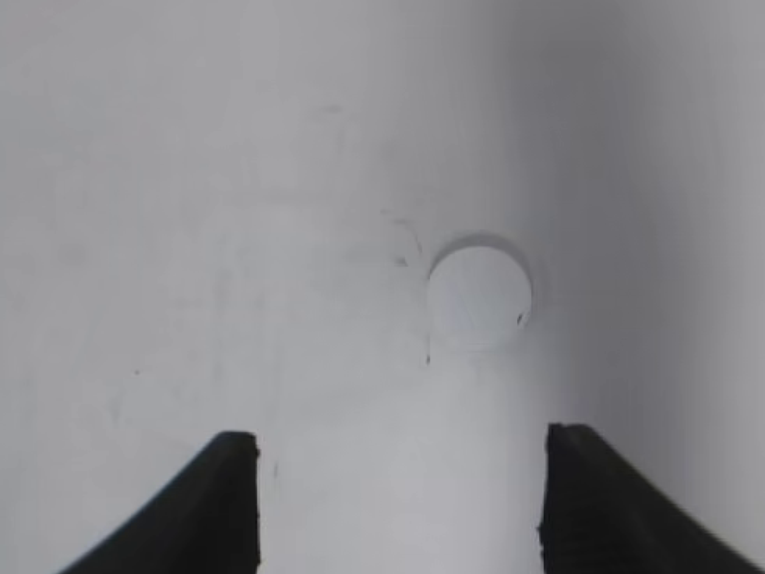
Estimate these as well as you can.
> Grasp planning: width of the cap?
[A] 0.055 m [B] 0.081 m [C] 0.025 m [D] 0.037 m
[D] 0.037 m
